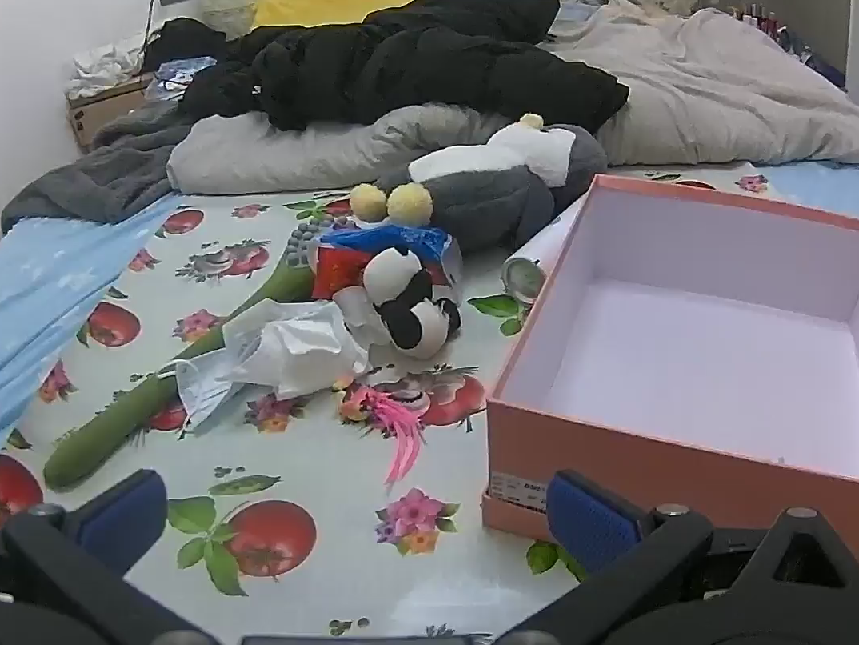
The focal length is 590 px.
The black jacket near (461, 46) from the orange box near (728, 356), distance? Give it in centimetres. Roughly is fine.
about 58 cm

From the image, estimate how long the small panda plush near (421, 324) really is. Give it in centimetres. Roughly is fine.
about 11 cm

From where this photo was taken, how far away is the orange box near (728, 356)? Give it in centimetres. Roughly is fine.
about 47 cm

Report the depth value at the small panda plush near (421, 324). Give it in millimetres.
about 526 mm

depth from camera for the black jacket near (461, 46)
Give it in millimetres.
about 794 mm

